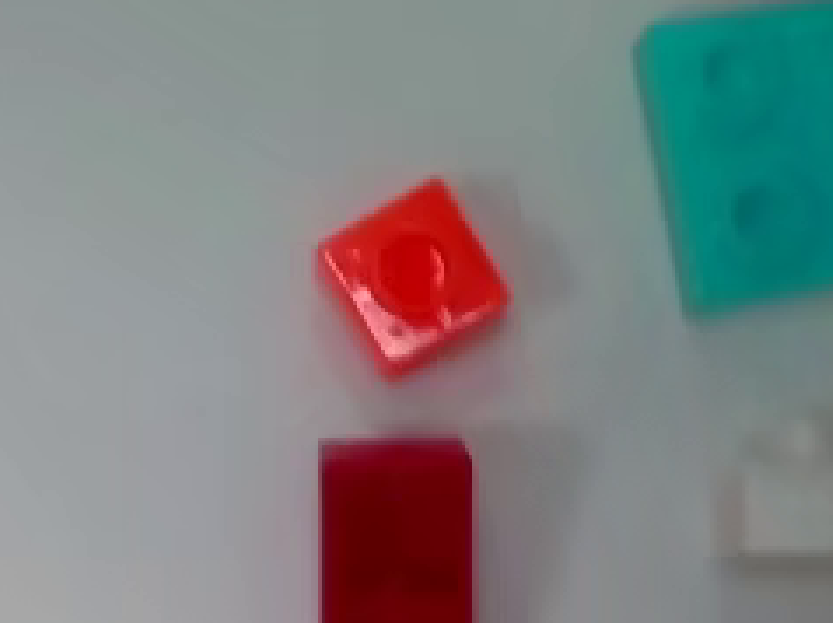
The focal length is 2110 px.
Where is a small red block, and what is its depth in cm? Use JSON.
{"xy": [411, 264], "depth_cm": 22.0}
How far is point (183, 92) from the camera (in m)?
0.229
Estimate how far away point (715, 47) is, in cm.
22.9
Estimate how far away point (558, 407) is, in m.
0.226
